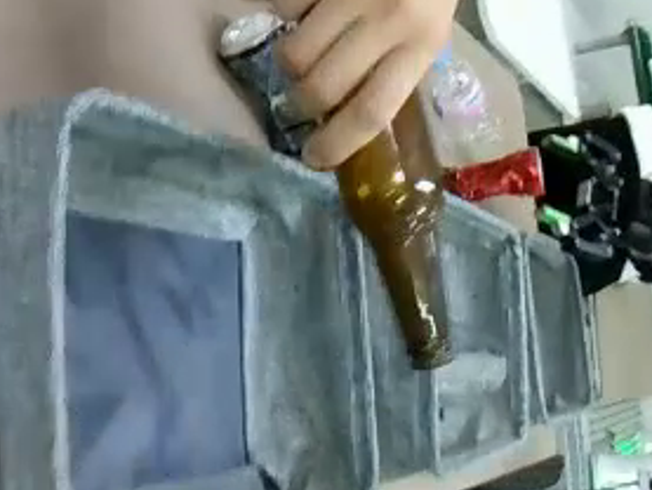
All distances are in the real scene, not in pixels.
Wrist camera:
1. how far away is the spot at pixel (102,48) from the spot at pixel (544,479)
190.3 centimeters
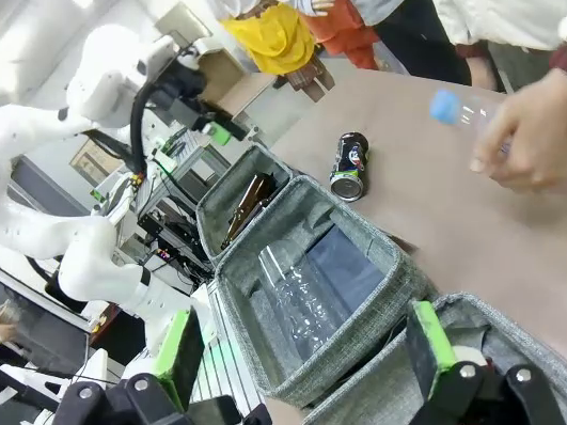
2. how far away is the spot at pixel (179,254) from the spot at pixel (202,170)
56.0 centimeters
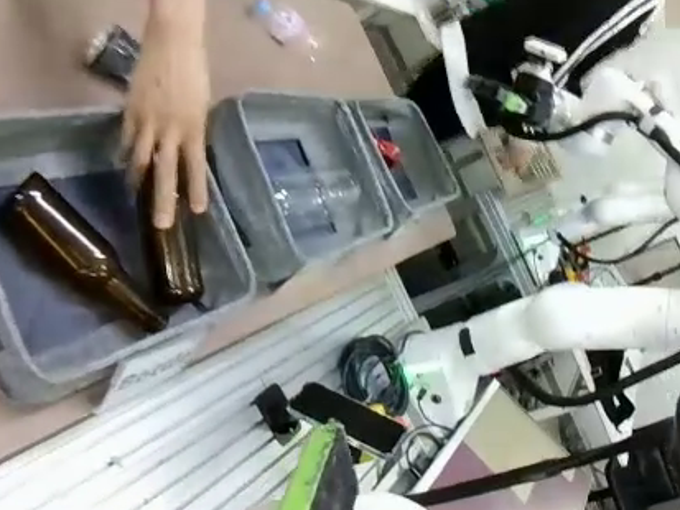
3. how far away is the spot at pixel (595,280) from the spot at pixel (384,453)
206.6 centimeters
